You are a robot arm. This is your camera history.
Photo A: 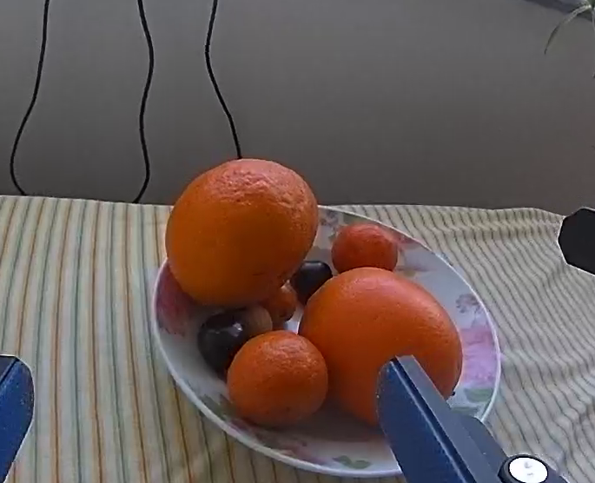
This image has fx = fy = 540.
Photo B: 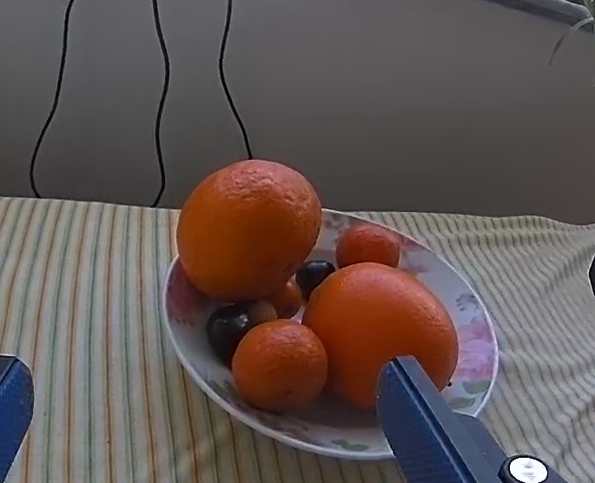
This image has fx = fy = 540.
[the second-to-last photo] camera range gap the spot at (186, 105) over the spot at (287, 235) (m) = 0.240
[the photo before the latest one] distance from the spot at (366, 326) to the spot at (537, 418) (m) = 0.139
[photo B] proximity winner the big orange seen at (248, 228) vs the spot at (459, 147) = big orange seen at (248, 228)
